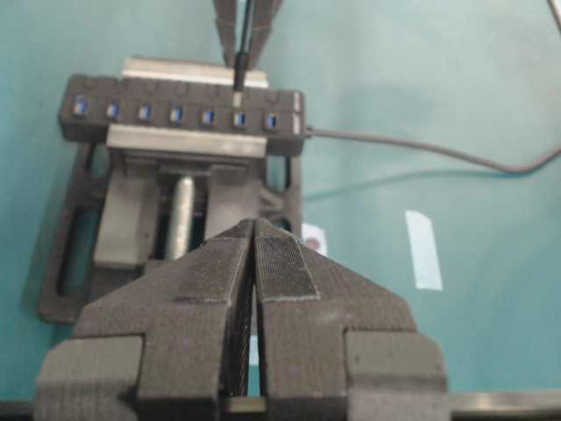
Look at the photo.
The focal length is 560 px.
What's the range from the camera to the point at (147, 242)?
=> 33.8 cm
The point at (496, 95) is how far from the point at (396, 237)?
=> 18.3 cm
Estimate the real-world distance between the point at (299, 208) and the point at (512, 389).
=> 17.3 cm
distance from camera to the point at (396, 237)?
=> 38.6 cm
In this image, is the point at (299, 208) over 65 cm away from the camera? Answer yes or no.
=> no
